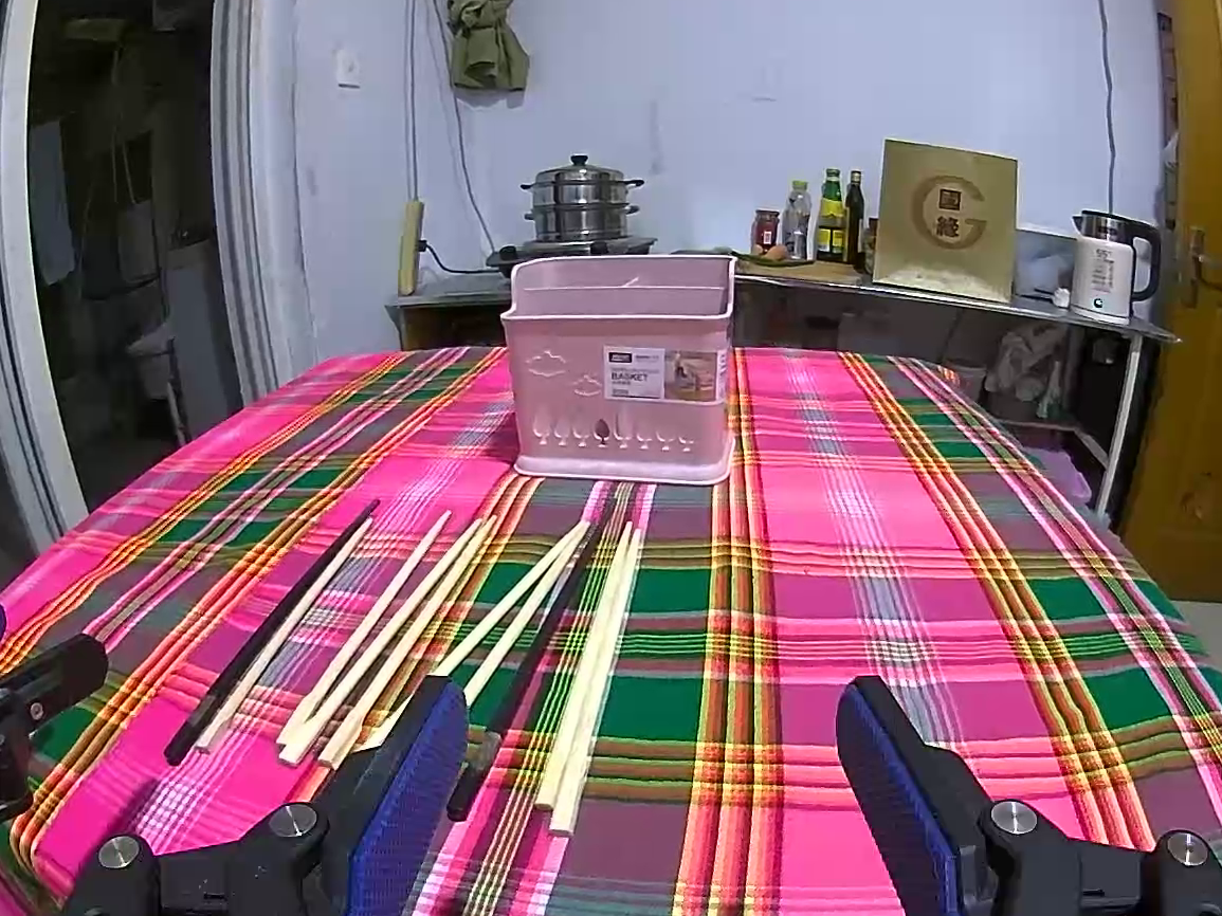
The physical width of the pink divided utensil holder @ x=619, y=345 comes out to 141 mm.
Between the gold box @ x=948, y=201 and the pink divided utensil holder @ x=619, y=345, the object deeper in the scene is the gold box.
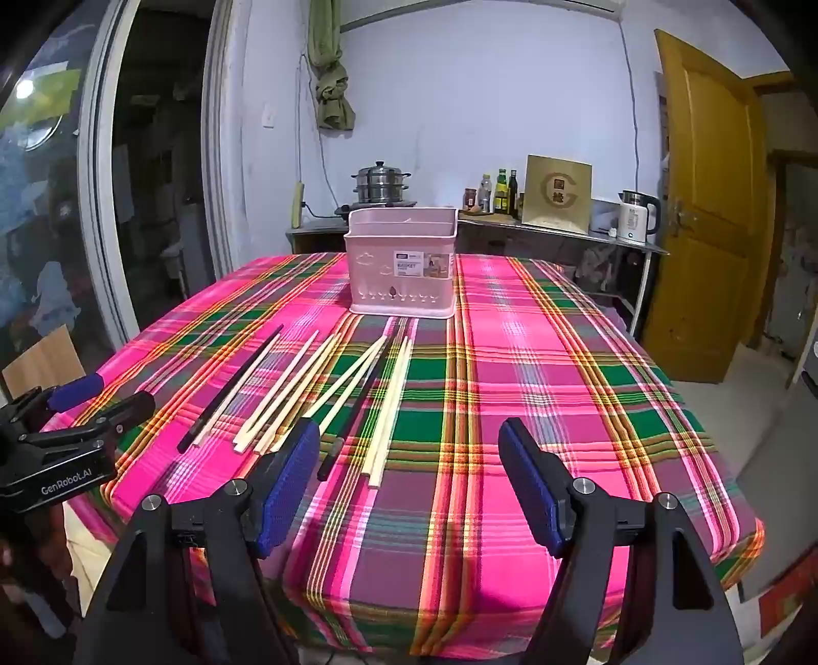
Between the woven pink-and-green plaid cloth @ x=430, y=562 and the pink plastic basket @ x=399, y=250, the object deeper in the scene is the pink plastic basket.
